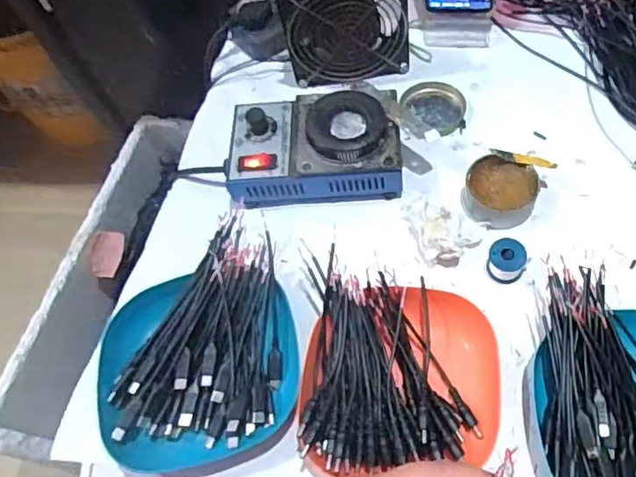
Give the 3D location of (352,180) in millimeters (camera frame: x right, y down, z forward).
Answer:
(32, -51, 505)

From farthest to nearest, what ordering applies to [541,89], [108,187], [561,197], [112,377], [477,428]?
1. [108,187]
2. [541,89]
3. [561,197]
4. [112,377]
5. [477,428]

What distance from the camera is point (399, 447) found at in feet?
1.284

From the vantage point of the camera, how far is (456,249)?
0.460m

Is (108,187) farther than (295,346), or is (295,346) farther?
(108,187)

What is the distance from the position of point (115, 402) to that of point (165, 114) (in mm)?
677

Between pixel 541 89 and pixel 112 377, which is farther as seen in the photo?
pixel 541 89

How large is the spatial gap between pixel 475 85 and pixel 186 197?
30.4 cm

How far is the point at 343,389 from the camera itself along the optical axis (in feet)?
1.347

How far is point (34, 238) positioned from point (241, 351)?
43.96 inches

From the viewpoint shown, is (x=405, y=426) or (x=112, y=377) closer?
(x=405, y=426)

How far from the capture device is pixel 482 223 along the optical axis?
1.598ft

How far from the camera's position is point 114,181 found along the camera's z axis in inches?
37.92

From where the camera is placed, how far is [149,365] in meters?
0.444

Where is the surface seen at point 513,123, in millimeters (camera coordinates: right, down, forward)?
(193, -113, 540)

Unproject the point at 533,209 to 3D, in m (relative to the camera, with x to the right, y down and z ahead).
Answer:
(0.190, -0.025, 0.485)

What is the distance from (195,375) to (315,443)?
103 millimetres

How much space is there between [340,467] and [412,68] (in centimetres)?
39.9

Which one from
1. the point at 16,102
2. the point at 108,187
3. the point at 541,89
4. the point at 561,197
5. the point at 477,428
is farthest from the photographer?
the point at 16,102

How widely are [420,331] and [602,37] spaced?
38.2cm

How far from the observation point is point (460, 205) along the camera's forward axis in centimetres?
49.9

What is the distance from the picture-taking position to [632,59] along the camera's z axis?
0.543 meters

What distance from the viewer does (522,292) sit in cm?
45.2
